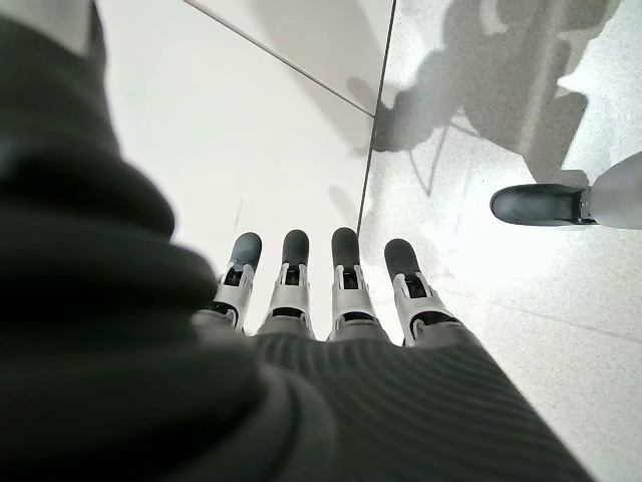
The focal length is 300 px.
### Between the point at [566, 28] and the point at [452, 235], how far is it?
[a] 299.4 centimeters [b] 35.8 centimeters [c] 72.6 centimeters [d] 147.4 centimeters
[b]

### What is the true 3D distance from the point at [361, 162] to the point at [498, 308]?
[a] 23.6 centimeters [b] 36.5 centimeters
[b]

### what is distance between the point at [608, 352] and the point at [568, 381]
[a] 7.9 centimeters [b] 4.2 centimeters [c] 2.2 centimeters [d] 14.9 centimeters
[a]

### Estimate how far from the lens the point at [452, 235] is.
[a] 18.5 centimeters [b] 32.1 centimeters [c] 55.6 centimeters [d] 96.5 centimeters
[c]

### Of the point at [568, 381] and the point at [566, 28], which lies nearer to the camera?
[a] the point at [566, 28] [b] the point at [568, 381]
[a]

